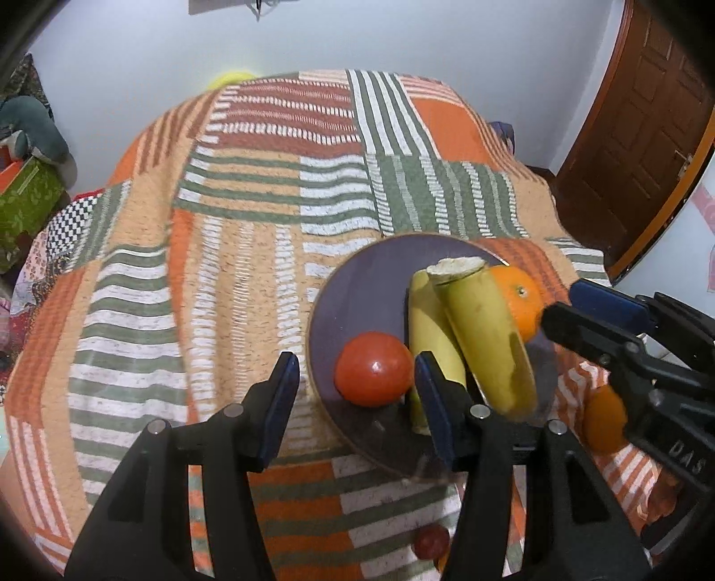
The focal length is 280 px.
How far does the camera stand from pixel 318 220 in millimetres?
250

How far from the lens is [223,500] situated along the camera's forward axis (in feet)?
0.13

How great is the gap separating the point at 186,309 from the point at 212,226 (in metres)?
0.08

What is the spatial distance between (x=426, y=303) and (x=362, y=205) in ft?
0.42

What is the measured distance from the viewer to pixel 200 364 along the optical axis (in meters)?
0.14

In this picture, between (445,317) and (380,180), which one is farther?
(380,180)

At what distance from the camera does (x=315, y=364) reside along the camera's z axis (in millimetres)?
165

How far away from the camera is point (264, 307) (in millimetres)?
191

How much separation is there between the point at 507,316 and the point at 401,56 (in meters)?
1.22

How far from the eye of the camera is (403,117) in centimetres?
35.4

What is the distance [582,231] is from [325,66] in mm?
1899

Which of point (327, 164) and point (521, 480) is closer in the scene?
point (521, 480)

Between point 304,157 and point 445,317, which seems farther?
point 304,157

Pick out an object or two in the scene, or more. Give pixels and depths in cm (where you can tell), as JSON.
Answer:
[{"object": "dark purple plate", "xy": [358, 290], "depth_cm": 19.8}, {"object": "red tomato", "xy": [373, 369], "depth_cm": 14.1}, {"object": "wooden door", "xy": [635, 133]}, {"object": "orange", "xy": [521, 299], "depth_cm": 16.4}, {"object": "bedspread", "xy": [268, 223], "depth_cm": 23.0}, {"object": "small dark red fruit", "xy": [431, 541]}]

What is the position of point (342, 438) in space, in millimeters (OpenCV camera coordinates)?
(-9, 87, 142)

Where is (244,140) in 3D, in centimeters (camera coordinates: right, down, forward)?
(-12.7, -16.5, 25.5)

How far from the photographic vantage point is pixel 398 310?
195 mm

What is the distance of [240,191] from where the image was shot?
9.06 inches
